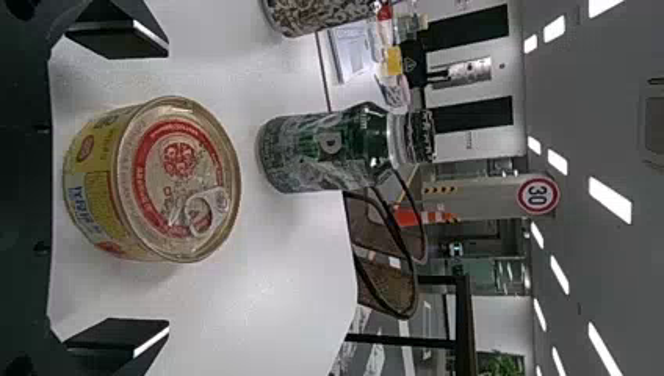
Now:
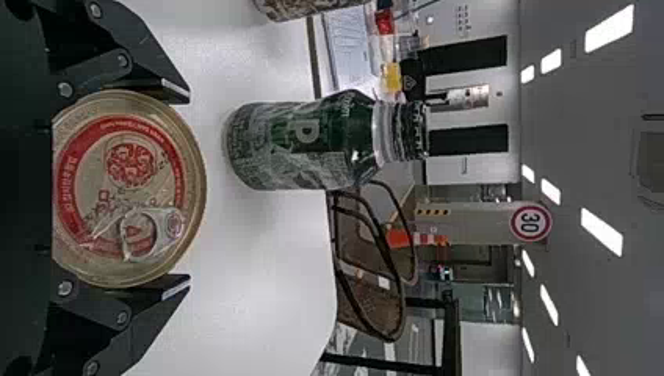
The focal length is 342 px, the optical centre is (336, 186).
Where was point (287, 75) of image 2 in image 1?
[304, 88]
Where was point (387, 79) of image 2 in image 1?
[388, 63]
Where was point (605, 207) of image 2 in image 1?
[612, 175]
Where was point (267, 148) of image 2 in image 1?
[296, 158]
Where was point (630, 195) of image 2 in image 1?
[638, 161]
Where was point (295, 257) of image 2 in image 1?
[319, 248]
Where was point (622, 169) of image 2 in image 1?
[629, 136]
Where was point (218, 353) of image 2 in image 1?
[266, 334]
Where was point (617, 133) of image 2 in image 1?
[624, 100]
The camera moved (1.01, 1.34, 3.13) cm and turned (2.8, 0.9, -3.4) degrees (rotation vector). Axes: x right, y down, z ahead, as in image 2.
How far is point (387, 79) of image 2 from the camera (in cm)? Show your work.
Same point in image 1: (388, 63)
Lens distortion: small
Without the rotation = (388, 63) rotated by (-2.8, -0.9, 3.4) degrees = (388, 85)
Disparity in y = 85 - 79 = 6 px, too small to triangulate
Depth by eye ~ 114.5 cm
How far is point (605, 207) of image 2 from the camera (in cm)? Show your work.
Same point in image 1: (612, 175)
Lens distortion: small
Without the rotation = (612, 175) rotated by (-2.8, -0.9, 3.4) degrees = (603, 208)
Disparity in x = 603 - 605 = -2 px, too small to triangulate
Depth by eye ~ 396.8 cm
